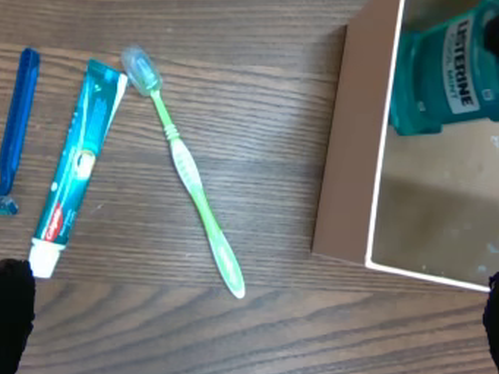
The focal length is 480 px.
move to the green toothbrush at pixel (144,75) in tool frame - left 8 centimeters / down 4 centimeters / forward 24 centimeters
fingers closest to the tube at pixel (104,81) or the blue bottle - the blue bottle
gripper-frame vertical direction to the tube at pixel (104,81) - down
